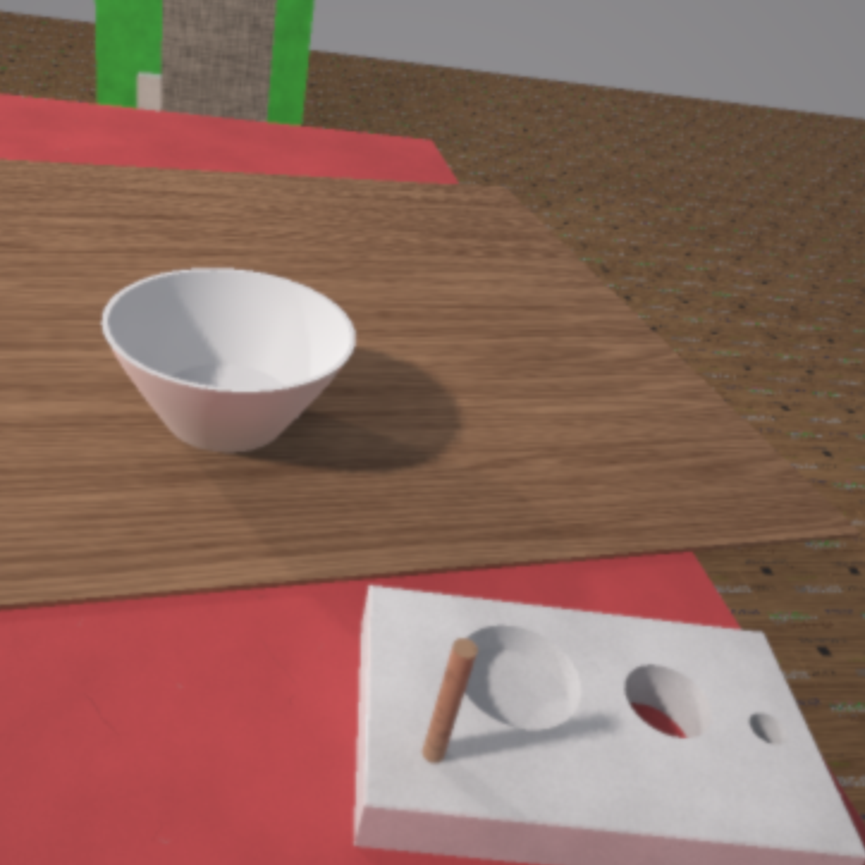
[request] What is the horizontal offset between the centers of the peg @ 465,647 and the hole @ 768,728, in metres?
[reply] 0.08 metres.
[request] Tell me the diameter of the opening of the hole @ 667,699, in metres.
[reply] 0.02 metres.
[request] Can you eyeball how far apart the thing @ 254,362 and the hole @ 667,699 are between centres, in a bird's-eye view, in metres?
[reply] 0.17 metres.
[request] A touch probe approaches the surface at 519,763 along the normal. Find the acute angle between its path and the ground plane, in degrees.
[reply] 90 degrees.
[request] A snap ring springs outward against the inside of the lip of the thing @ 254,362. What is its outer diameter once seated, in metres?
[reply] 0.08 metres.
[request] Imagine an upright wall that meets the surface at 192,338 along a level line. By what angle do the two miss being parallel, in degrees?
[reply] 30 degrees.
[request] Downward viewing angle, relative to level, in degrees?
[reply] 34 degrees.
